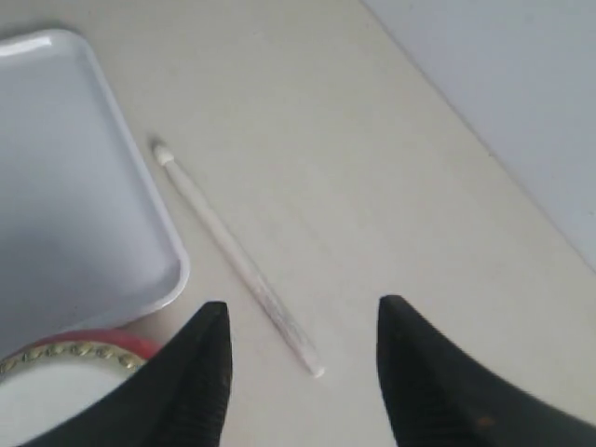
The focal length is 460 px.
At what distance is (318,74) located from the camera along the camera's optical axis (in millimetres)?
446

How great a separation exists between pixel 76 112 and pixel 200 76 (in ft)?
0.357

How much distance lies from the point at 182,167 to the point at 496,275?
0.971 feet

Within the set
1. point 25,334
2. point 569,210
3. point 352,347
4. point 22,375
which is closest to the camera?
point 22,375

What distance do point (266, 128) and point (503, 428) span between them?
37.1 centimetres

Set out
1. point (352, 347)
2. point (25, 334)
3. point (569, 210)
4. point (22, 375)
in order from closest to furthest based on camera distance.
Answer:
point (22, 375), point (25, 334), point (352, 347), point (569, 210)

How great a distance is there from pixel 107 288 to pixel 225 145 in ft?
0.493

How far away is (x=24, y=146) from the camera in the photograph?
368mm

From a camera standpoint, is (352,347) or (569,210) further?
(569,210)

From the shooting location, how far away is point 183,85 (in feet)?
1.353

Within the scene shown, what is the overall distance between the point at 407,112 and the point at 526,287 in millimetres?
198

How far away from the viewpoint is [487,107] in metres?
0.434

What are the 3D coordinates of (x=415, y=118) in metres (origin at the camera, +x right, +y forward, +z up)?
(0.119, 0.456, 0.086)

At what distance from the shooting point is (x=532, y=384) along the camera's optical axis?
0.392m

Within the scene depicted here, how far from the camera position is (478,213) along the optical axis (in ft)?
1.433

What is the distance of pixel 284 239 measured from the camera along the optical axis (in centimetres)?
38.7

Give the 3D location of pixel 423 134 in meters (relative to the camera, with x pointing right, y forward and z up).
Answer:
(0.125, 0.452, 0.070)

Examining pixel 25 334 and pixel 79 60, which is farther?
pixel 79 60

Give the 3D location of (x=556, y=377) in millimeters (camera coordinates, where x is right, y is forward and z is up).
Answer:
(224, 399, -148)

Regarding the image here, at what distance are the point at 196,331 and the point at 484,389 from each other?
0.056 metres

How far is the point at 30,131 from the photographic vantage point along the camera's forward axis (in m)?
0.372

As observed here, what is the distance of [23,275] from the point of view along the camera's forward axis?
33.9 centimetres
